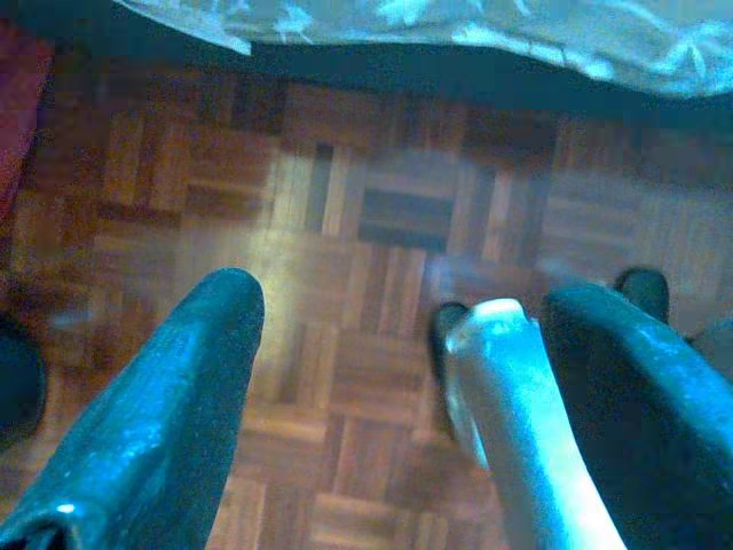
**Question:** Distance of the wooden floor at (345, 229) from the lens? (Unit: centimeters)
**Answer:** around 67.9 centimetres

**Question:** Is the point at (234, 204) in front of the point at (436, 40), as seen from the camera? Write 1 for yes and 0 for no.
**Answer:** 0

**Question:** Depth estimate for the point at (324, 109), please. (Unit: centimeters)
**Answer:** around 66.1 centimetres

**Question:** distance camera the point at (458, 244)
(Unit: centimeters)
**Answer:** around 66.3 centimetres

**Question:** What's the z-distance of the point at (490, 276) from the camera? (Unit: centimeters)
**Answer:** around 66.2 centimetres

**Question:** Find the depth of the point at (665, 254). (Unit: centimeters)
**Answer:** around 63.3 centimetres

